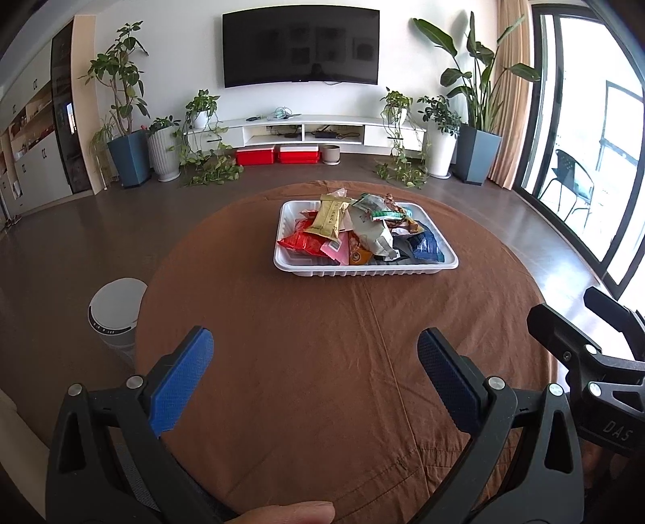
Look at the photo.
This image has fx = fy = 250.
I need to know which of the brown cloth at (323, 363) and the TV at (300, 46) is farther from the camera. TV
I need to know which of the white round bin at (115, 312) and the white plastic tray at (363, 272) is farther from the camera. white round bin
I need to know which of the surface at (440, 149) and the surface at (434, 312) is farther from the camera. surface at (440, 149)
